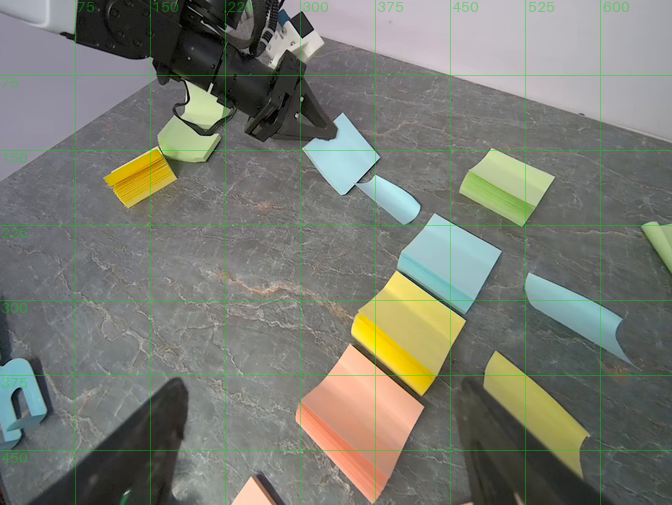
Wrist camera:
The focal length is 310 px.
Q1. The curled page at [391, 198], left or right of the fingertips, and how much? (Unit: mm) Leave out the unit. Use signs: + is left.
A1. -88

